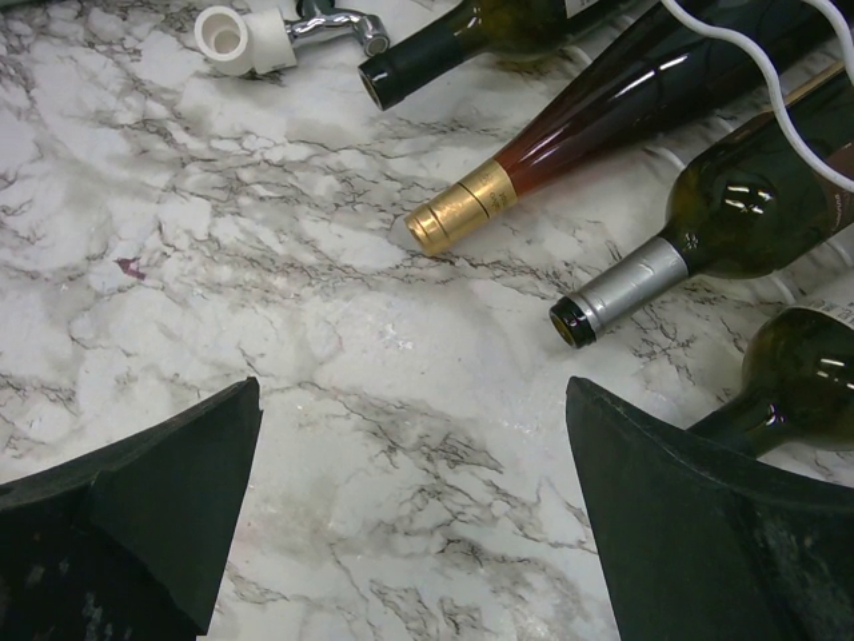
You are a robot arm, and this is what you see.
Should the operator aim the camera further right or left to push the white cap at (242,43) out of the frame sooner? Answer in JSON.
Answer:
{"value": "right"}
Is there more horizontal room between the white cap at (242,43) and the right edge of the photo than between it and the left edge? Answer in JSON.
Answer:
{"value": "yes"}
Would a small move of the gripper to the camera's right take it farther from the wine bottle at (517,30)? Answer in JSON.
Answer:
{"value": "no"}
